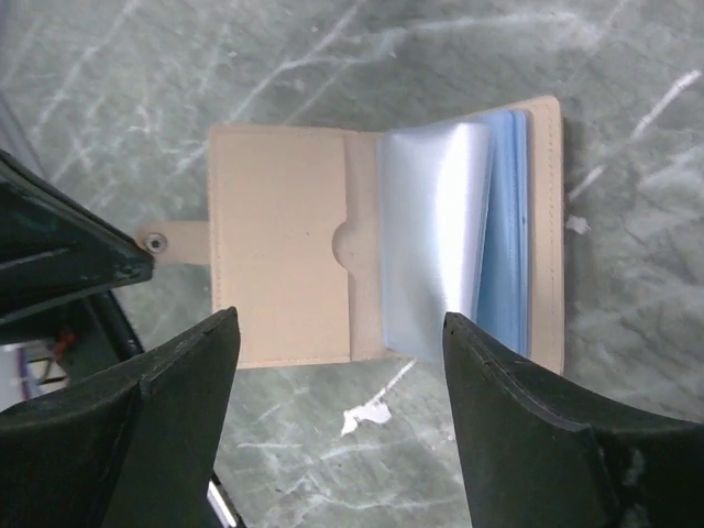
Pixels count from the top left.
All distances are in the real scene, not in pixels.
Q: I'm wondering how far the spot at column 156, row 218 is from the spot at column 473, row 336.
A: 0.273 metres.
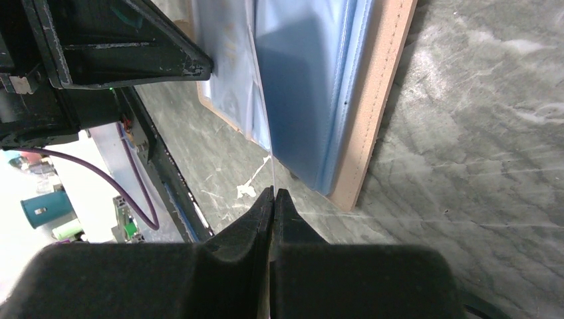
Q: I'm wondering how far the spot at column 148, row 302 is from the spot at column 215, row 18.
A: 0.181 metres.
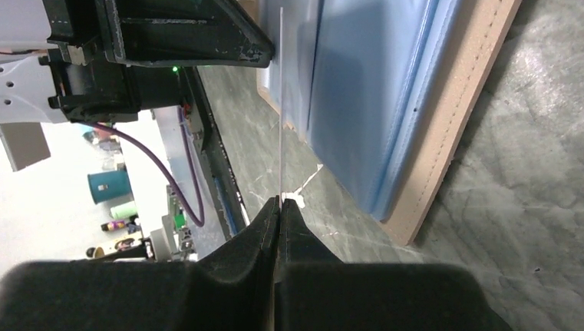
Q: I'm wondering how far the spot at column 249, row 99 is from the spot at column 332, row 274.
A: 0.253 metres.
